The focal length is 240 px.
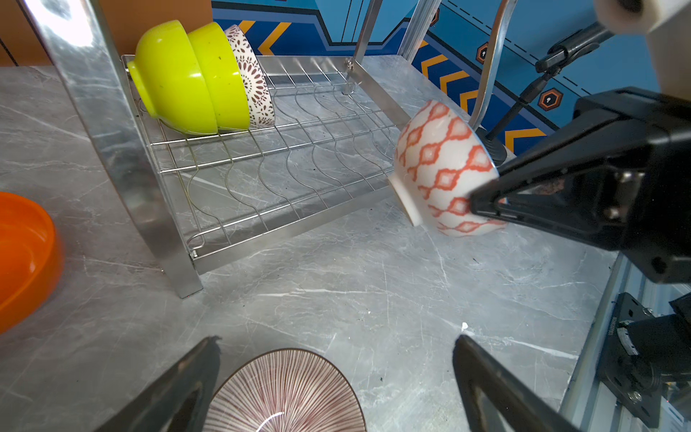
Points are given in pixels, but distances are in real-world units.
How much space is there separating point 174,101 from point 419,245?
0.337 m

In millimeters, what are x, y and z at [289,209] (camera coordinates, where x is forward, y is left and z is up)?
(320, 65, 3)

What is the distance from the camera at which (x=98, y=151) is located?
0.378 feet

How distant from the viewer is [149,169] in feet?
0.422

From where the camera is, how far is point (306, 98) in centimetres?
47.3

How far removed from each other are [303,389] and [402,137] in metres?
0.208

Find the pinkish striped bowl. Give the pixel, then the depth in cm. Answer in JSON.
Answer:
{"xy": [287, 392], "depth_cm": 19.7}

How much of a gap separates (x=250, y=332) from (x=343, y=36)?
674 mm

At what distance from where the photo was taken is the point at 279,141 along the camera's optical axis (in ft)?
1.273

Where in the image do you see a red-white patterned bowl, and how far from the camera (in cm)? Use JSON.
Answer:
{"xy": [445, 168], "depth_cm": 16.5}

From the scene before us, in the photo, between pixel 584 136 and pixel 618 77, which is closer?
pixel 584 136

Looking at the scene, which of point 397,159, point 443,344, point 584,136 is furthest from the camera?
point 443,344

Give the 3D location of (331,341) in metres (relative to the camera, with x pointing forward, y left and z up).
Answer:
(0.246, 0.007, -0.124)

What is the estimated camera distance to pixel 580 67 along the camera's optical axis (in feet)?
1.664

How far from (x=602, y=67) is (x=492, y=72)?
40.4 centimetres

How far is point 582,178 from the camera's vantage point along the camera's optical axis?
0.485ft

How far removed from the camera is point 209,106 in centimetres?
25.9

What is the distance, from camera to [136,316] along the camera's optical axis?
8.41 inches

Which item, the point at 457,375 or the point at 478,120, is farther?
the point at 478,120
